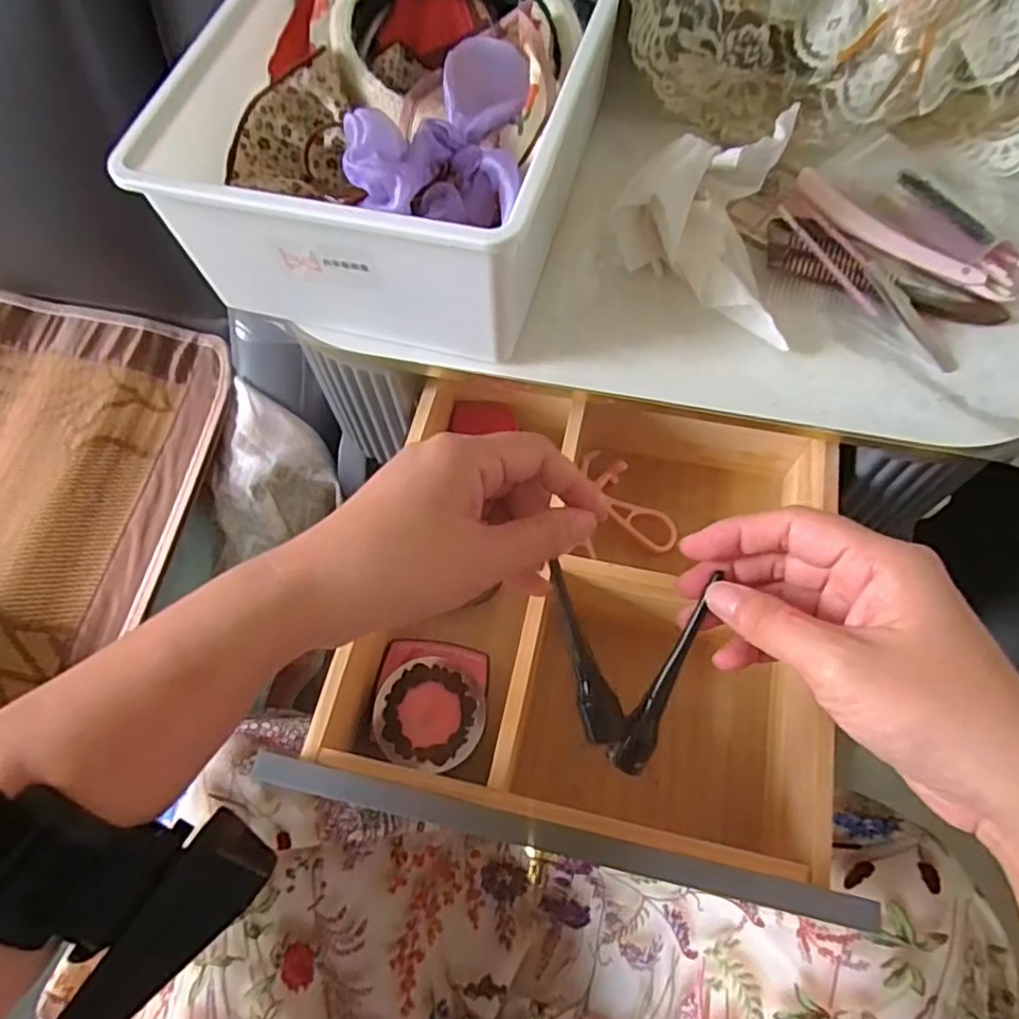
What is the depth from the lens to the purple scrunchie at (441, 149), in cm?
34.2
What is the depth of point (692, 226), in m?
0.34
